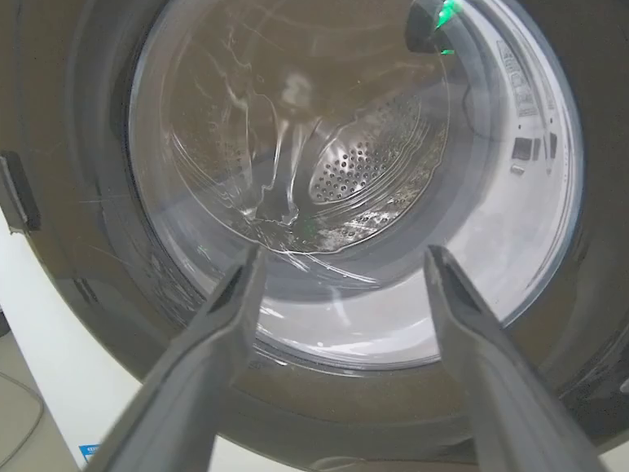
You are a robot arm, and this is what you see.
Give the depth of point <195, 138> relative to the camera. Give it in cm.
36.1 cm
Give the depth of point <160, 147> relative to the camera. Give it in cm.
35.2 cm
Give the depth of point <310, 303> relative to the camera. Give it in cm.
43.3 cm
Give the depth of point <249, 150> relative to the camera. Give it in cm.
37.9 cm
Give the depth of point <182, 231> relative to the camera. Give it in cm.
38.6 cm
